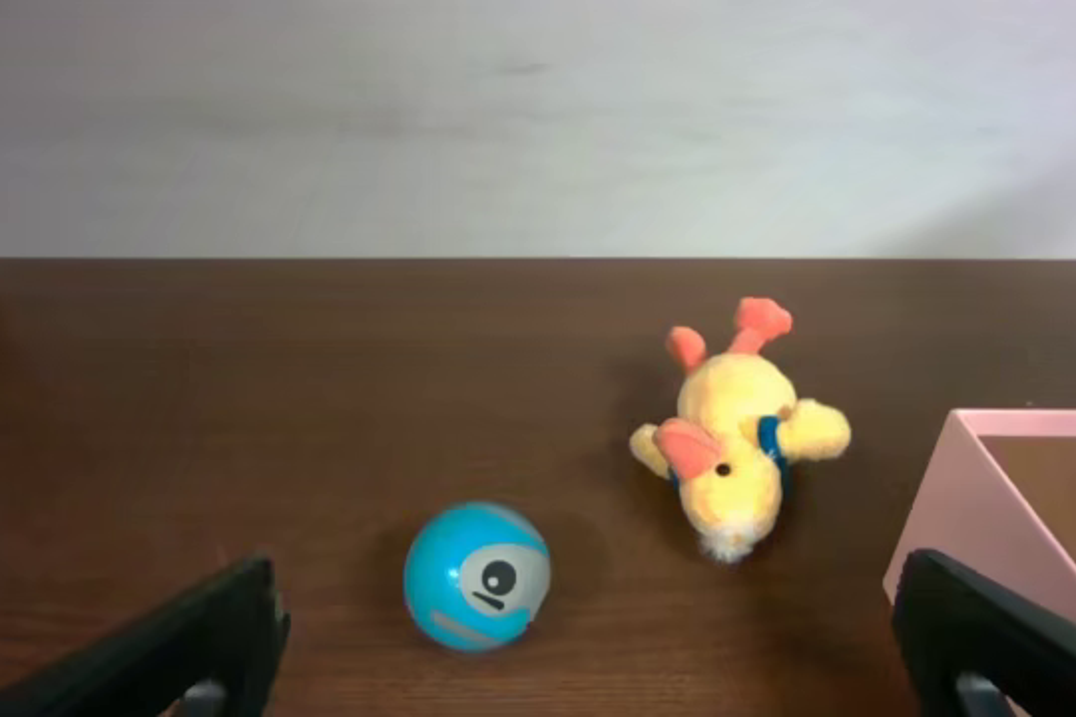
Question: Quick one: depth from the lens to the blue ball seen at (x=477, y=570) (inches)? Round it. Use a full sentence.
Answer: The blue ball seen at (x=477, y=570) appears at a camera distance of 9 in.

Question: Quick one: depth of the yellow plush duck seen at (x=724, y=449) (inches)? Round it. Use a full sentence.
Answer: The yellow plush duck seen at (x=724, y=449) appears at a camera distance of 12 in.

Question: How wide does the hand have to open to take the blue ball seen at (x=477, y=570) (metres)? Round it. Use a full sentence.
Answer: The width of the blue ball seen at (x=477, y=570) is 0.05 m.

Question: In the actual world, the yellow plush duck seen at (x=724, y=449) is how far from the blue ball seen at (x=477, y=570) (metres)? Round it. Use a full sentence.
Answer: A string stretched from the yellow plush duck seen at (x=724, y=449) to the blue ball seen at (x=477, y=570) would measure 0.13 m.

